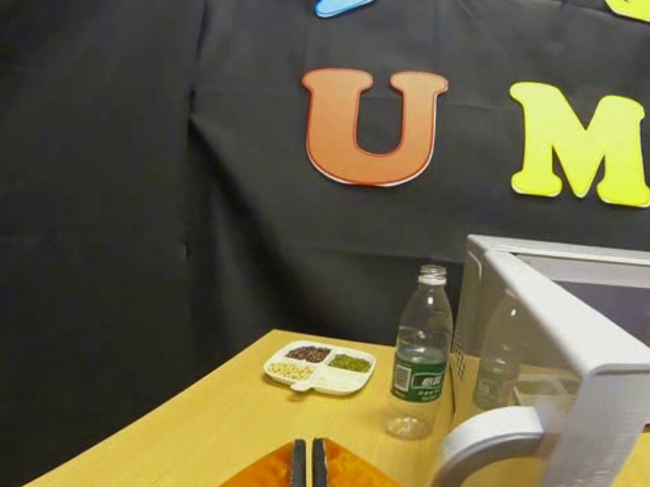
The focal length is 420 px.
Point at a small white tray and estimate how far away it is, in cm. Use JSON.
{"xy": [334, 381], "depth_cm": 53.2}
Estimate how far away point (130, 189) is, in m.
0.719
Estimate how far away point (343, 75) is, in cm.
81.1
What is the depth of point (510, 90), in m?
0.769
